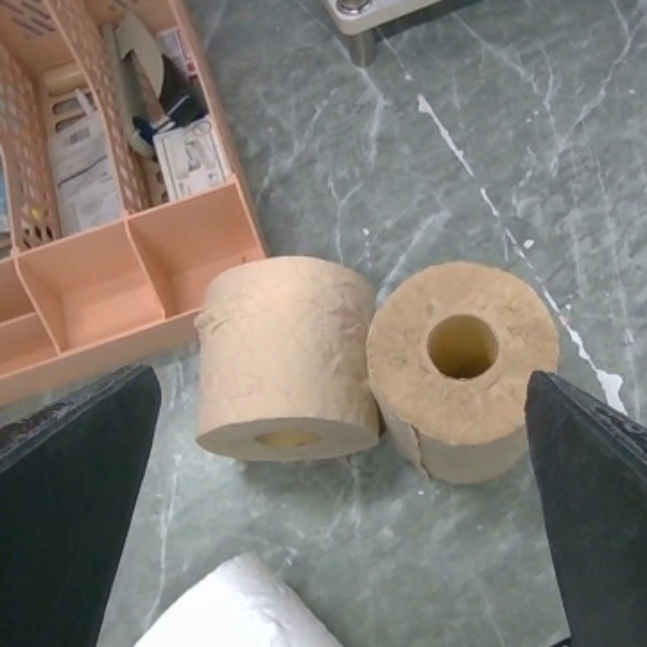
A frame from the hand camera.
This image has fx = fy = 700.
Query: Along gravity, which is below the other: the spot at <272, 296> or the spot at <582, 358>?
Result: the spot at <582, 358>
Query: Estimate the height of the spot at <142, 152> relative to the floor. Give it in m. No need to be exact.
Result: 0.03 metres
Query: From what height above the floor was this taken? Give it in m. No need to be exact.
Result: 0.49 metres
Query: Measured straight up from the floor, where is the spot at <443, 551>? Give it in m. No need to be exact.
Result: 0.00 metres
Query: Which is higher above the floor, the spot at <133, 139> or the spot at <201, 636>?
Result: the spot at <201, 636>
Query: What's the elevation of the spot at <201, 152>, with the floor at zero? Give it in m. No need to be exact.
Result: 0.04 metres
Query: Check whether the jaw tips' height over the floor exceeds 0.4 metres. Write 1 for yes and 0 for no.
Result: 0
